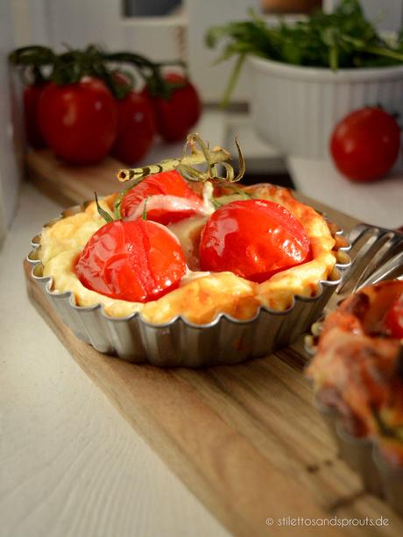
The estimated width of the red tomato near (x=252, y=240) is 3.9 cm.
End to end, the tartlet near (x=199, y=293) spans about 10.4 cm.
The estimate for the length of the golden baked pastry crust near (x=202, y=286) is 10.2 cm.
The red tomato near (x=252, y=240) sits 39.8 cm from the camera.
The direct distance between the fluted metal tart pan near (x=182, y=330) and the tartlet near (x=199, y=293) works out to 1.4 cm.
